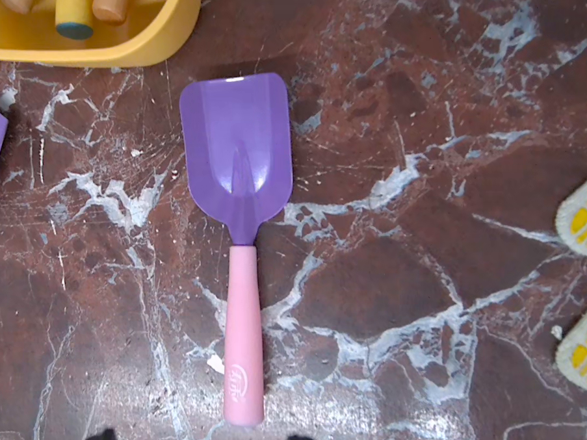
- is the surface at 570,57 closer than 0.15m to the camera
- Nope.
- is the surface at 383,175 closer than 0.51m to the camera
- Yep.
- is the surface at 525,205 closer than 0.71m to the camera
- Yep.
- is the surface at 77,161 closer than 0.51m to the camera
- Yep.
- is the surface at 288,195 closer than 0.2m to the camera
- Nope.
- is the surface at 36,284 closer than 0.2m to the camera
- Nope.
